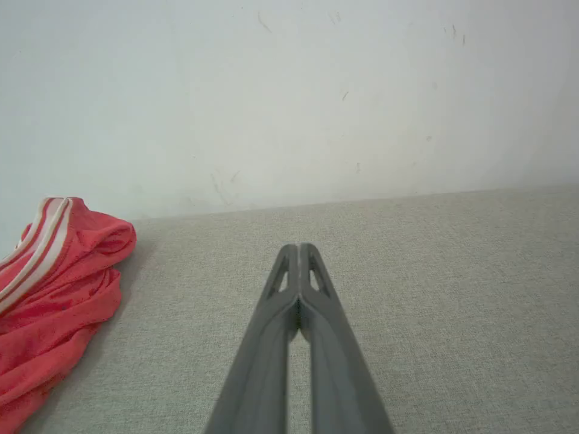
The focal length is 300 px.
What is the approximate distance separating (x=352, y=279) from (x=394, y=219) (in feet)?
0.419

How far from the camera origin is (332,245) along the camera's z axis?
331 millimetres

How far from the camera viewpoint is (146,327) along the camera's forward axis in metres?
0.262

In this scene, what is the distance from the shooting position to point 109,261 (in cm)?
29.4

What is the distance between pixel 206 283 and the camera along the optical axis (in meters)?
0.298

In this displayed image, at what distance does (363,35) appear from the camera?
41.3 centimetres

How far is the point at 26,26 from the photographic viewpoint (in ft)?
1.304

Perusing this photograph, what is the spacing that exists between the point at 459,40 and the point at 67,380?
1.977 ft

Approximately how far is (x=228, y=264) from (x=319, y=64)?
0.321 m

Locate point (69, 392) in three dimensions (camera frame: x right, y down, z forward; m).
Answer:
(-0.161, 0.129, 0.221)

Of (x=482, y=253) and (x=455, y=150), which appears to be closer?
(x=482, y=253)

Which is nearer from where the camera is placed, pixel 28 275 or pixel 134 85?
pixel 28 275

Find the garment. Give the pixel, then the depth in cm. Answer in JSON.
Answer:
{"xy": [26, 319], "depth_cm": 23.2}

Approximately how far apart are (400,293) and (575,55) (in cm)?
51.8

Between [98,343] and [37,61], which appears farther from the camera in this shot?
[37,61]

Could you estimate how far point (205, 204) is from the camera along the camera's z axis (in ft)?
1.884

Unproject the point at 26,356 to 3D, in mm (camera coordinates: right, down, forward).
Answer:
(-188, 100, 216)

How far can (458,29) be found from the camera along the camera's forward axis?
1.337 feet
